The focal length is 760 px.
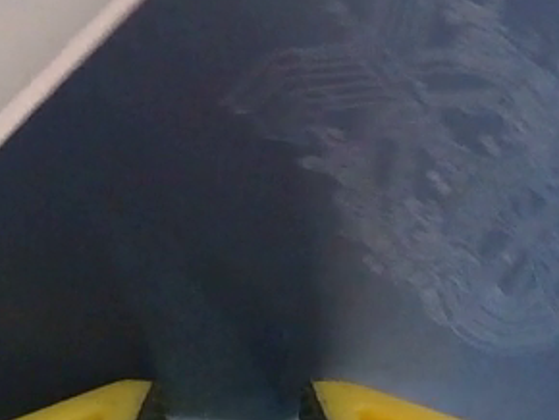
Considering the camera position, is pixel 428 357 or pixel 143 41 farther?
pixel 428 357

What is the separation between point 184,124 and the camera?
80 millimetres

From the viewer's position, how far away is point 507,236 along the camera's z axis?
3.92 inches

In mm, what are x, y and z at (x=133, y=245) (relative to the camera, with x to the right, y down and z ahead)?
(-16, 4, 83)

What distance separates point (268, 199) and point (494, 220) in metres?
0.031

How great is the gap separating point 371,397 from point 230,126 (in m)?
0.034

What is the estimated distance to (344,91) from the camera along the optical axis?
85 millimetres

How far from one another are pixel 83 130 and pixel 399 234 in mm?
40

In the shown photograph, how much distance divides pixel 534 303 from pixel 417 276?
1.9 centimetres

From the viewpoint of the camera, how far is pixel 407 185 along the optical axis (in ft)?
0.303

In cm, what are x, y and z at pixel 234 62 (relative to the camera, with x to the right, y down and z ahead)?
(-0.5, -1.6, 8.0)

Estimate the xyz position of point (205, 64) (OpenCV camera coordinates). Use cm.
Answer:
(-0.8, -1.5, 7.9)

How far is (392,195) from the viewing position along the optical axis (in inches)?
3.63

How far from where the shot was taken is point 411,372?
10.3 centimetres

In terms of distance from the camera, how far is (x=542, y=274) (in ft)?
0.340

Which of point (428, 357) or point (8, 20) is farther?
point (428, 357)

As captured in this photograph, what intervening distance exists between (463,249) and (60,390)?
5.2cm

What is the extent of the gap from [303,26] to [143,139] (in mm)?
21

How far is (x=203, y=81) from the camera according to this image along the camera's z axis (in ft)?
0.260

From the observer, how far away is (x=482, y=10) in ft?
0.288
